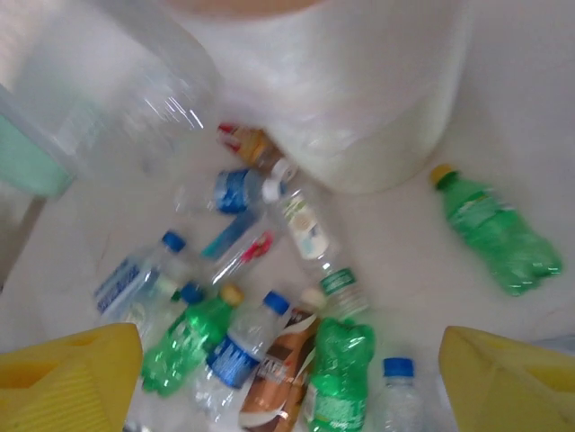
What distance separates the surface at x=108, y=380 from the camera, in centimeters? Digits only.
7.9
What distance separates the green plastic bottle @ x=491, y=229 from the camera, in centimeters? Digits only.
34.3
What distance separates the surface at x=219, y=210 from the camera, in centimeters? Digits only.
47.9
